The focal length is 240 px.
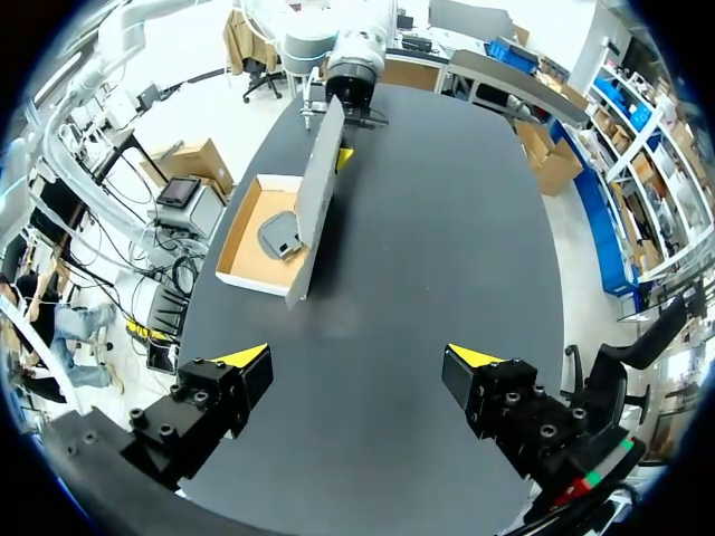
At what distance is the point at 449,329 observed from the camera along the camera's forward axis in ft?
1.075

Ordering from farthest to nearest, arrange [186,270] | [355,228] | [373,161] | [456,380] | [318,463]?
[186,270]
[373,161]
[355,228]
[318,463]
[456,380]

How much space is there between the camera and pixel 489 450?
25.0cm

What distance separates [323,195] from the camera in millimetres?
200

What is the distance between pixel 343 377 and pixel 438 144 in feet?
1.712

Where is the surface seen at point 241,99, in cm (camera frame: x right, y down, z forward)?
(-129.4, -184.4, 183.9)

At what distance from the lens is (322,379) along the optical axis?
29.9cm

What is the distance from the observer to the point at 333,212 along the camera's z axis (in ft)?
1.296

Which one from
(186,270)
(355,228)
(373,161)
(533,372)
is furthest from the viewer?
(186,270)

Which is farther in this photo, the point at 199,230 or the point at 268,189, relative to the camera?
the point at 199,230

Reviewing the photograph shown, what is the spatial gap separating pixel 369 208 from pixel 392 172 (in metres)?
0.104

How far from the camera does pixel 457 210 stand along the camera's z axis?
1.337 ft

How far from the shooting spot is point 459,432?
0.267m

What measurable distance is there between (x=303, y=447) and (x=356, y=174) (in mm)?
475

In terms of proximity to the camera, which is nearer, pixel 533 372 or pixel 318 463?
pixel 533 372

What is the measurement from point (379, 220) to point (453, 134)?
1.155 feet

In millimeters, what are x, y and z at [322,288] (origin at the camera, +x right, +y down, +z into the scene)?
(-56, 30, 346)

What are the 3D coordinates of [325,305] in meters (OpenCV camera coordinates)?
(-0.050, 0.054, 0.337)

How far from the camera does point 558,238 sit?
1.310 meters

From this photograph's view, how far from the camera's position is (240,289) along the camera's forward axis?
1.120 feet

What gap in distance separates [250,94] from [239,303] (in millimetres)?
2727

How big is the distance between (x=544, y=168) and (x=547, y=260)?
1.406 metres
